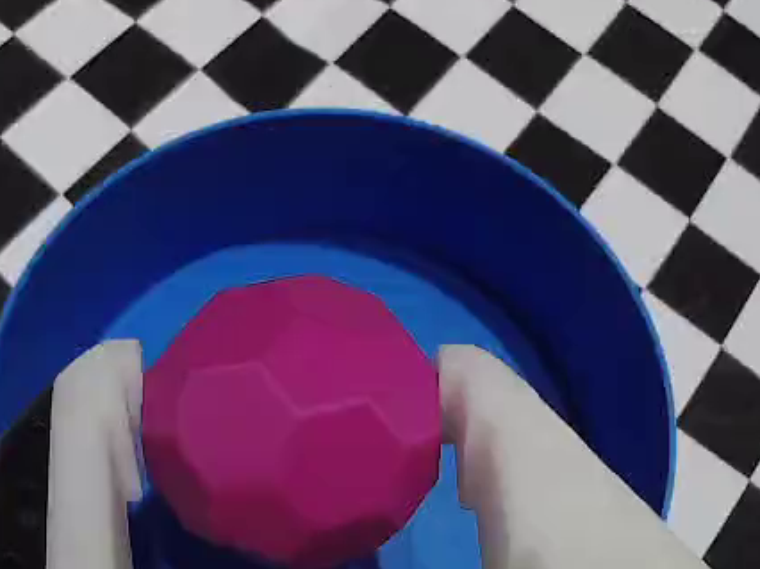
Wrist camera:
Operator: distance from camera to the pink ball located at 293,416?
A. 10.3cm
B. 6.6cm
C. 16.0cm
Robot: A. 10.3cm
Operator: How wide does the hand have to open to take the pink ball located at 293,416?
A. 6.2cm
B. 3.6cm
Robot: B. 3.6cm
